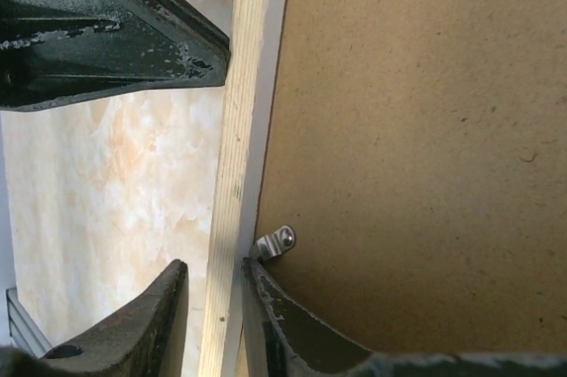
Q1. Where along the depth axis is the board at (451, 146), counting from the camera? I need it in centimeters.
A1. 9.4 centimeters

Q2. What distance is the small metal clip from the camera at? I need it in centimeters.
A2. 14.1 centimeters

